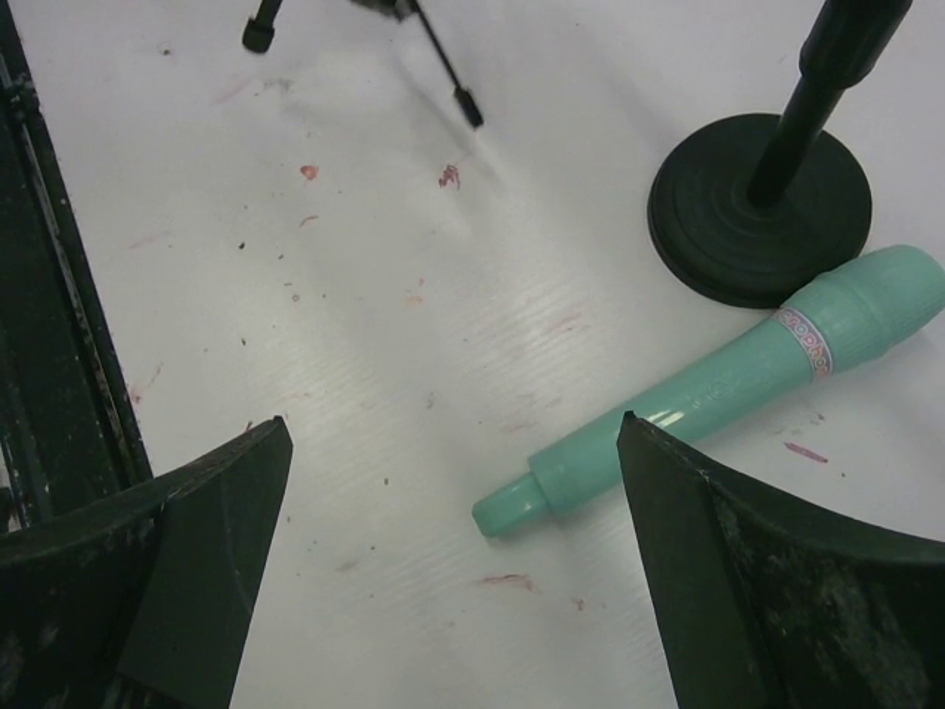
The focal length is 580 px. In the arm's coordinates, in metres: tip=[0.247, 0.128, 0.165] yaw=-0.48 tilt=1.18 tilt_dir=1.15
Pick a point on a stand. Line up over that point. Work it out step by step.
Stand: at (759, 207)
Spot straight below the gripper: (505, 482)
Offset right in the image ≈ 0.133 m
Offset up in the image ≈ 0.134 m
Image right, in the arm's axes = (cos(yaw), sin(yaw)) = (cos(-0.48), sin(-0.48)) = (0.887, -0.462)
Image up, in the arm's axes = (-sin(yaw), cos(yaw)) = (0.462, 0.887)
Move = offset right × image right + offset up × image up = 0.133 × (0.887, -0.462) + 0.134 × (0.462, 0.887) = (0.180, 0.057) m
Target = tip + move = (0.247, 0.128) + (0.180, 0.057) = (0.427, 0.185) m
Length of the move = √(0.180² + 0.057²) = 0.189 m
Already lined up (within 0.02 m)? 0.189 ≥ 0.02, so no
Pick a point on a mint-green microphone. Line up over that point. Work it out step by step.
Mint-green microphone: at (864, 306)
Spot straight below the gripper: (505, 482)
Offset right in the image ≈ 0.161 m
Offset up in the image ≈ 0.068 m
Image right, in the arm's axes = (cos(yaw), sin(yaw)) = (cos(-0.48), sin(-0.48)) = (0.887, -0.462)
Image up, in the arm's axes = (-sin(yaw), cos(yaw)) = (0.462, 0.887)
Move = offset right × image right + offset up × image up = 0.161 × (0.887, -0.462) + 0.068 × (0.462, 0.887) = (0.174, -0.014) m
Target = tip + move = (0.247, 0.128) + (0.174, -0.014) = (0.421, 0.114) m
Length of the move = √(0.174² + (-0.014)²) = 0.175 m
Already lined up (within 0.02 m)? 0.175 ≥ 0.02, so no
